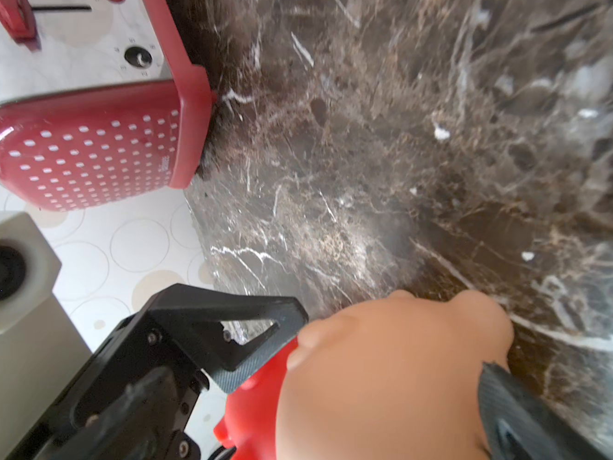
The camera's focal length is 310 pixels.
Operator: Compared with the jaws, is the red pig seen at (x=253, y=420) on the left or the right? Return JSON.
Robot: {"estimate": "left"}
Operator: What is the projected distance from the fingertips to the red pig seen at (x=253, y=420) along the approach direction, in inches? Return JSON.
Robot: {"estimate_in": 2.9}
